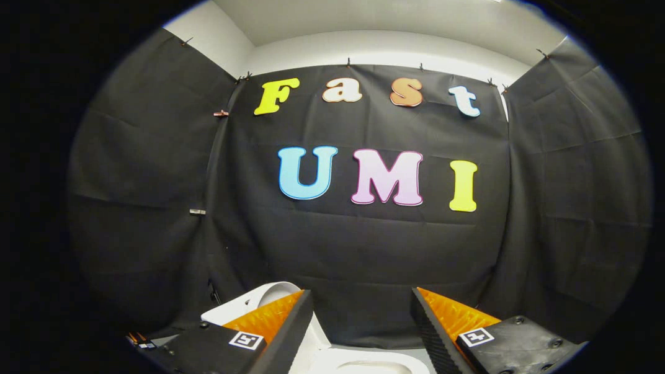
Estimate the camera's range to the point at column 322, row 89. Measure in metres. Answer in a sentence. The distance between the lens and the point at column 322, row 89 is 1.235 metres.
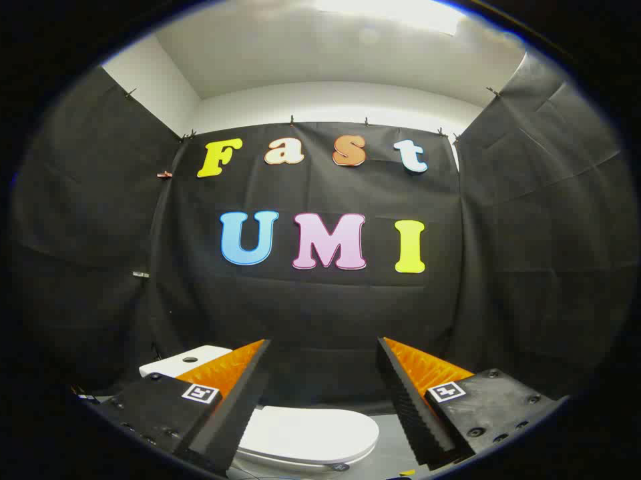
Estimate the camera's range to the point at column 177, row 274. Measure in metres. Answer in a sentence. The distance between the lens and the point at column 177, row 274 is 1.050 metres.
